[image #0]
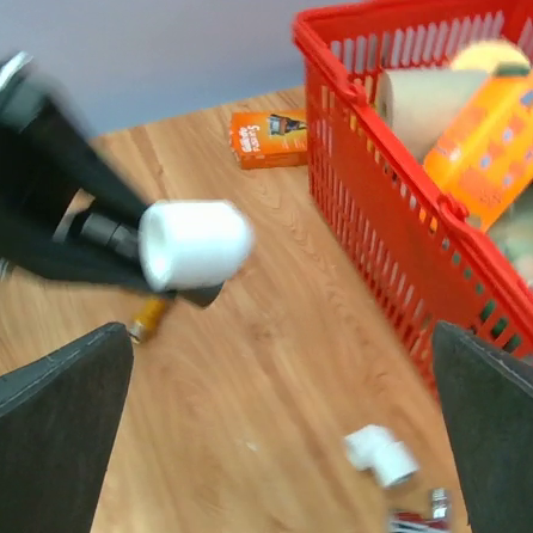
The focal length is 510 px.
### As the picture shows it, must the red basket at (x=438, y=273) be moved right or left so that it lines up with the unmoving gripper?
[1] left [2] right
1

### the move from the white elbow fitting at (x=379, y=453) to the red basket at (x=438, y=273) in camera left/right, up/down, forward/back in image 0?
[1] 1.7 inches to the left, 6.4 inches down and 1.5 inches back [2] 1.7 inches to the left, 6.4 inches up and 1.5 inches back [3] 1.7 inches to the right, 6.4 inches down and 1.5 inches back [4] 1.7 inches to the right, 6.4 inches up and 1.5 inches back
4

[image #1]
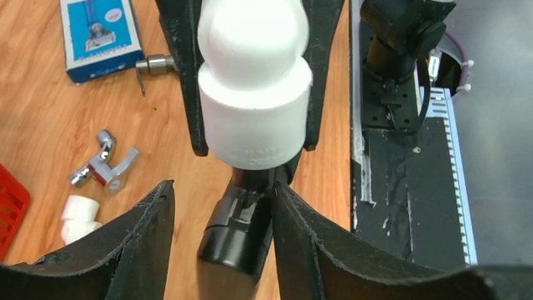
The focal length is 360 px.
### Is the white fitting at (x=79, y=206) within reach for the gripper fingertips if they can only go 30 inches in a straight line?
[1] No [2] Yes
2

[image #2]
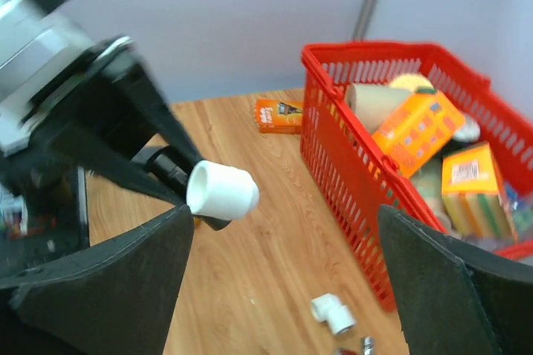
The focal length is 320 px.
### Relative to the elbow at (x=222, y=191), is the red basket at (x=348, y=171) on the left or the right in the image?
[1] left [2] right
2

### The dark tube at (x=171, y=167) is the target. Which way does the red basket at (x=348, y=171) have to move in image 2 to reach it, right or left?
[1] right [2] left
2

